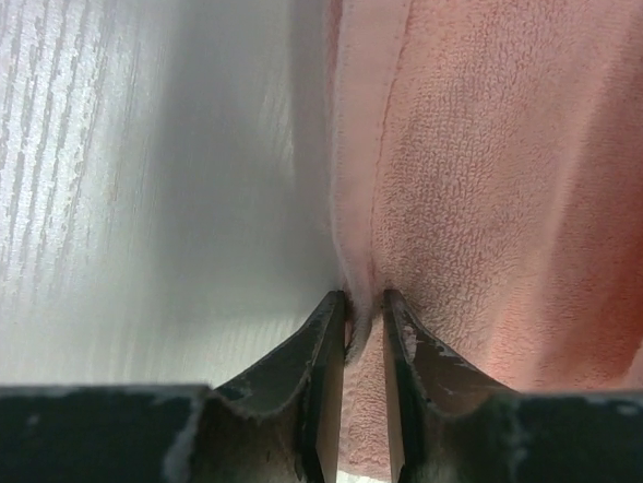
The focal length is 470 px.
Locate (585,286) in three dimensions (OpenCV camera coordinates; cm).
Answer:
(8.1, 1.4, 13.7)

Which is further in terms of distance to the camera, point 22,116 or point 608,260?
point 608,260

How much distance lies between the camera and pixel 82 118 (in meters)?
0.111

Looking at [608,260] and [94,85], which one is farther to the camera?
[608,260]

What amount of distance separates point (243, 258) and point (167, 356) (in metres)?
0.037

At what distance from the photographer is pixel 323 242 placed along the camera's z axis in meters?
0.141

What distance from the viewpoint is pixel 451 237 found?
0.427 feet

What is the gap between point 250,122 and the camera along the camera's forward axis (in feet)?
0.396

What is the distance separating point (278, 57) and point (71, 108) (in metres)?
0.048

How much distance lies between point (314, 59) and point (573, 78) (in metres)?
0.070

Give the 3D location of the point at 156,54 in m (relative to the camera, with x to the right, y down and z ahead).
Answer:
(-0.036, -0.042, 0.109)

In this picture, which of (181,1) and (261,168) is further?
(261,168)

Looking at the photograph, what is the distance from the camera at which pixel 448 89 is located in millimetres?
121

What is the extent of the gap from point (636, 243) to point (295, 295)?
10.5 centimetres

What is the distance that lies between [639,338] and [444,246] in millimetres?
72

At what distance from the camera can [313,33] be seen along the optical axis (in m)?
0.116

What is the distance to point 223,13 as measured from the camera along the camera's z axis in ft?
0.358

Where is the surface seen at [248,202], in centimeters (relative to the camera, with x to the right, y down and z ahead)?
(-1.9, -1.0, 12.9)

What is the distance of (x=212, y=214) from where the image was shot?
0.419 feet

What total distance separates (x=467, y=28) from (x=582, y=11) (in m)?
0.032

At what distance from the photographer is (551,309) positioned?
0.459ft
